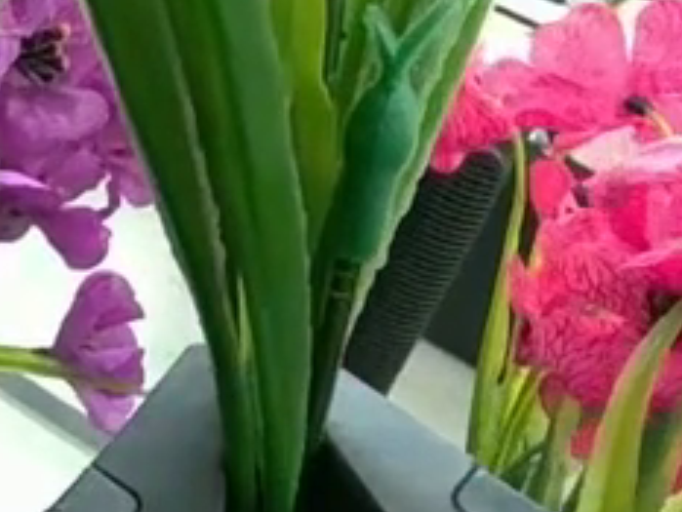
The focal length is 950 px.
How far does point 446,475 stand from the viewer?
0.08 m

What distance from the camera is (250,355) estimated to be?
82mm

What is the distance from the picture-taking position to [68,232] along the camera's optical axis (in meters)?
0.20

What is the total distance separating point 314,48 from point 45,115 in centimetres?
6.3

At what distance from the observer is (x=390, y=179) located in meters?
0.08

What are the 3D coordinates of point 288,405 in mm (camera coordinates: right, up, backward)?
(-5, -13, -83)

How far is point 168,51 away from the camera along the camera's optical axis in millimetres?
71

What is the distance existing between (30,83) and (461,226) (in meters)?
1.08

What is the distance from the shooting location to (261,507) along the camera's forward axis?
8.8 centimetres

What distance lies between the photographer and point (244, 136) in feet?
0.24

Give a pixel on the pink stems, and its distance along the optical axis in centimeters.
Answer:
(256, 156), 7.4 centimeters

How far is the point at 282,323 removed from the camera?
0.08m

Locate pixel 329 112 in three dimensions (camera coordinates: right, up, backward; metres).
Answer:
(-0.001, 0.012, -0.082)
